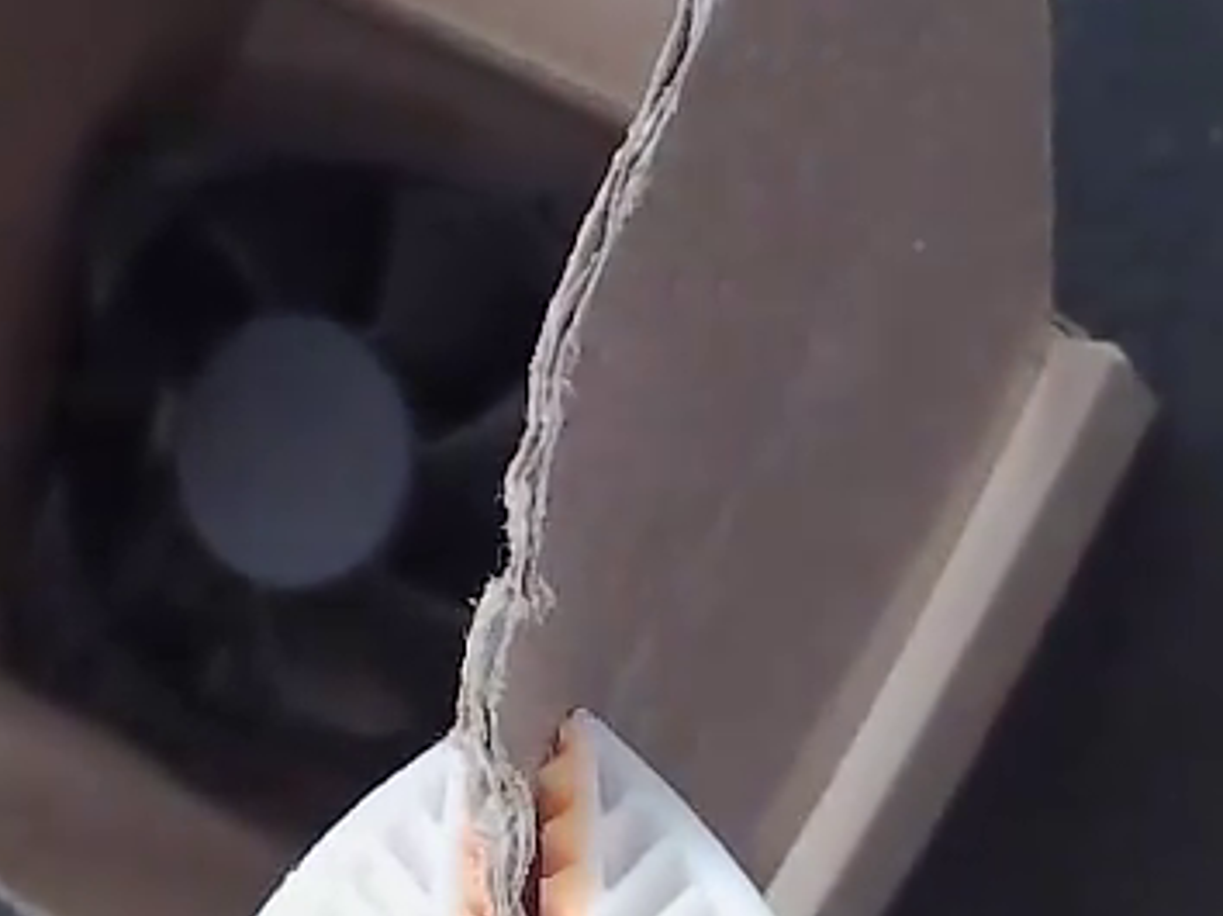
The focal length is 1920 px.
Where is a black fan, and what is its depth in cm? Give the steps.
Position in the image: (285, 451)
Opposite edges: (218, 772), (343, 163)
Size in pixels = sqrt((343 - 218)**2 + (772 - 163)**2) = 622 px
Real size ~ 9.9 cm
Distance from the camera = focal length * real size / size in pixels = 1920 * 9.9 / 622 = 30.6 cm
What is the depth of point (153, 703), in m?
0.303
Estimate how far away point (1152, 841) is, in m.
0.265
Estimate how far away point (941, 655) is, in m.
0.191
